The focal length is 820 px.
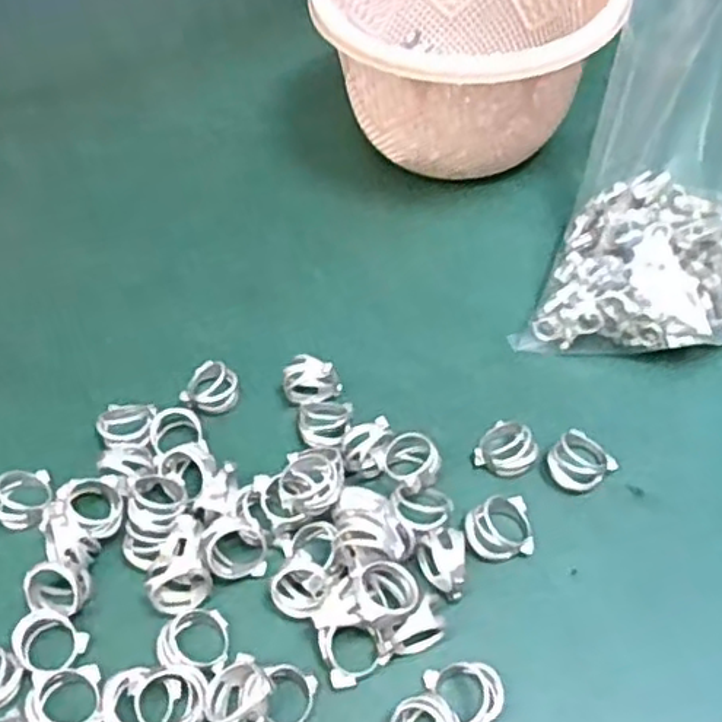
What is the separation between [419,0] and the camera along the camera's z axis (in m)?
0.472

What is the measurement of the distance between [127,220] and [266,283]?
0.302ft

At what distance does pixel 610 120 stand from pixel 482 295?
9.9 cm

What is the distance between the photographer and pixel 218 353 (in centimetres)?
38.4

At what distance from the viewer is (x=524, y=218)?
1.400ft

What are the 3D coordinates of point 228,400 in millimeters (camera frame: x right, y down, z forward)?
(-59, 18, 359)

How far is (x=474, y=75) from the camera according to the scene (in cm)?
38.7

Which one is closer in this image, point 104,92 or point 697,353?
point 697,353

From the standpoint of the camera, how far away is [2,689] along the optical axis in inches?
11.06

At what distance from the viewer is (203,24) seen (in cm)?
56.1

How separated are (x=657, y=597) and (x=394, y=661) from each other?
0.101 m

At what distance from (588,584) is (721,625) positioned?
0.157 ft

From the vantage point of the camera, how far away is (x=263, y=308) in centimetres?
40.2

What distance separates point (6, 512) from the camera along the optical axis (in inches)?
12.79

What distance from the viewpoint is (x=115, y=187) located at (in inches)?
18.19

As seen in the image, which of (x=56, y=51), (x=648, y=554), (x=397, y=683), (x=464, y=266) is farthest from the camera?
(x=56, y=51)

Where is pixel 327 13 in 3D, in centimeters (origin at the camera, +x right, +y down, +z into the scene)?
(-1.6, -15.9, 39.2)

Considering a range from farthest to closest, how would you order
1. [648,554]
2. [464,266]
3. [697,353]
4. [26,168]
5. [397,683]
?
[26,168]
[464,266]
[697,353]
[648,554]
[397,683]

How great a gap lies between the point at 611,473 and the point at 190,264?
22.9 centimetres

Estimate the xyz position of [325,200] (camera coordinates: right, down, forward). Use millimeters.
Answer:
(-19, -84, 443)

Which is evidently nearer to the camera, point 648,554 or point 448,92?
point 648,554

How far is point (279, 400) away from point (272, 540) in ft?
0.240

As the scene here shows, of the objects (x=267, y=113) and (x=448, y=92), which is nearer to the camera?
(x=448, y=92)
